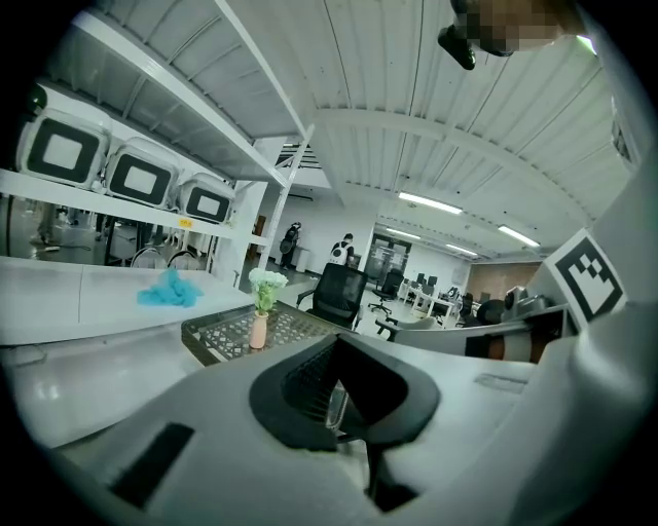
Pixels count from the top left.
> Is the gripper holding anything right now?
No, the gripper doesn't appear to be holding anything.
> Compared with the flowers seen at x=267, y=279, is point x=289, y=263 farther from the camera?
yes
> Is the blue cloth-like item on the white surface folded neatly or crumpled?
Crumpled up
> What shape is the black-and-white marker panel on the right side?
Square, tilted like a diamond
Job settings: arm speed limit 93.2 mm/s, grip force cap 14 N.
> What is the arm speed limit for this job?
The arm speed limit is 93.2 mm/s.
